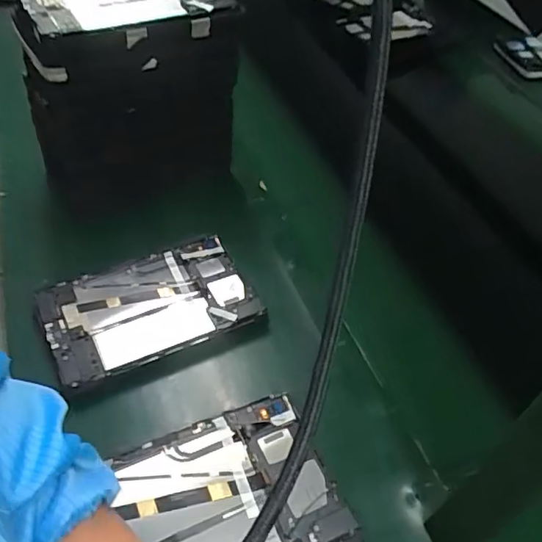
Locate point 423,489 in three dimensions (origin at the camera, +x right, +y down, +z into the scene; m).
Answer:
(0.149, 0.214, 0.536)

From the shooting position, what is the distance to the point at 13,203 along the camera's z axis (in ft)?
3.393

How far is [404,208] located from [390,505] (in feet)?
2.573

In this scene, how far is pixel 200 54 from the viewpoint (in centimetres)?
65.4

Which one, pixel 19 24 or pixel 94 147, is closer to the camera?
pixel 19 24

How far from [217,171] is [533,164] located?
0.741m

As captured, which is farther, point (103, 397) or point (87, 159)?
point (87, 159)

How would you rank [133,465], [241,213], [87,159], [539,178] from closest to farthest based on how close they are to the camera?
[133,465]
[87,159]
[241,213]
[539,178]

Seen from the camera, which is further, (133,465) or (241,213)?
(241,213)

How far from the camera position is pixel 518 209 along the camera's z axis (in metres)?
1.179

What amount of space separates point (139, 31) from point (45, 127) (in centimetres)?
20.8

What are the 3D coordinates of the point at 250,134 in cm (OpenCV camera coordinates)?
(-3.1, -20.3, 81.1)

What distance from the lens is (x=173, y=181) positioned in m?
0.773

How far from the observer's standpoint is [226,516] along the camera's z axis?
461 mm

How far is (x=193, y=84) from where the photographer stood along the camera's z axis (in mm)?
650

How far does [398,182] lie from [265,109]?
1.752 ft

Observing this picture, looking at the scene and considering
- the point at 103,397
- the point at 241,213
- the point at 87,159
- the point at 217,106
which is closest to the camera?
the point at 103,397

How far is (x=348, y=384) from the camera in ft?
1.995

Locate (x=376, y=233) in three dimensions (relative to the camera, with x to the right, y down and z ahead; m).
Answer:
(0.238, -0.085, 1.235)

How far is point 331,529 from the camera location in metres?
0.458

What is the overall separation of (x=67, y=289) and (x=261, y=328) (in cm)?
23.2

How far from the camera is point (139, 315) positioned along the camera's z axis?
627mm

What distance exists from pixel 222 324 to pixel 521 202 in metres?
0.835
